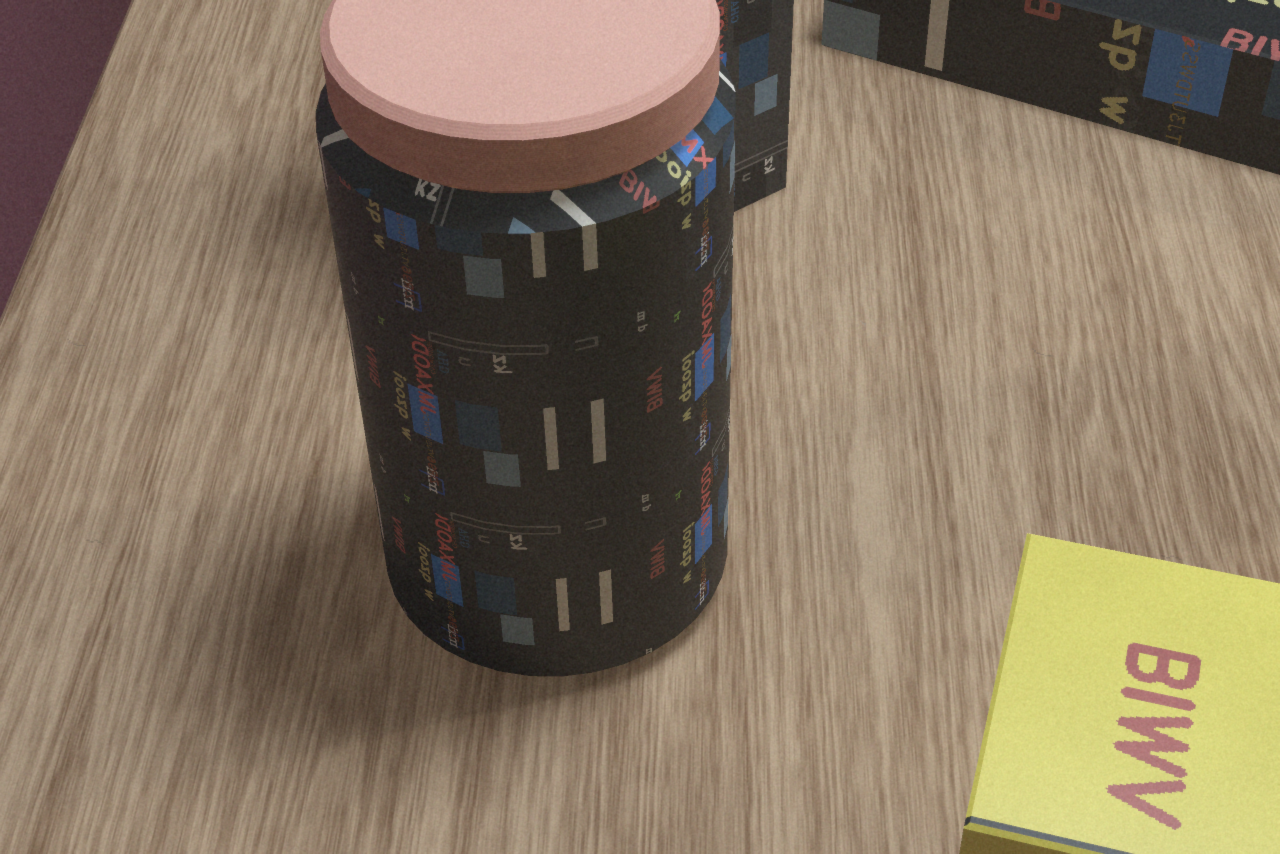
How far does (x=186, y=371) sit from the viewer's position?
0.523 metres

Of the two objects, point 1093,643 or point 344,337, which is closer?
point 1093,643

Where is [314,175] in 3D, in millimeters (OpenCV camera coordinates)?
(-97, -75, 584)

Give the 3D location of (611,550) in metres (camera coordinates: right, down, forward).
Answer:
(-0.006, 0.026, 0.413)

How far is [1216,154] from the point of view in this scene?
581mm

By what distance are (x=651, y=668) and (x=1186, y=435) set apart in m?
0.155

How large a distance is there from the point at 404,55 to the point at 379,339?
59 millimetres

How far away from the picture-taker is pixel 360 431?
0.505 metres

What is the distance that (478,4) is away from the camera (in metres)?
0.368

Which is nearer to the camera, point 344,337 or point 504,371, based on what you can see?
point 504,371

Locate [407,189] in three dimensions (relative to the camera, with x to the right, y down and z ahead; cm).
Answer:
(-4.2, -4.3, 35.5)

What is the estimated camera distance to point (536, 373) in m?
0.374

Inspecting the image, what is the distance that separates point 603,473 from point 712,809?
0.260ft

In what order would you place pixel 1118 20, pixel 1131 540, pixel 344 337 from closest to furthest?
1. pixel 1131 540
2. pixel 344 337
3. pixel 1118 20

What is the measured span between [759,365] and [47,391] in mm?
189

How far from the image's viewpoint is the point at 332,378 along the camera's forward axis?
0.520m

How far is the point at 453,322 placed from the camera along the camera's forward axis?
0.368 metres

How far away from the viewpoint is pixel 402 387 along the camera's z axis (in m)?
0.390

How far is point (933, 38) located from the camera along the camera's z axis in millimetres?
605

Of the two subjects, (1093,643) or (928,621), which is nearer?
(1093,643)

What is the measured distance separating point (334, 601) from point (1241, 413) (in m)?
0.235

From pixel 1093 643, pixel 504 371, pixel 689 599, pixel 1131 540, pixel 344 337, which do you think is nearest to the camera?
pixel 1093 643

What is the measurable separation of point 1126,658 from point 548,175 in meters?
0.129
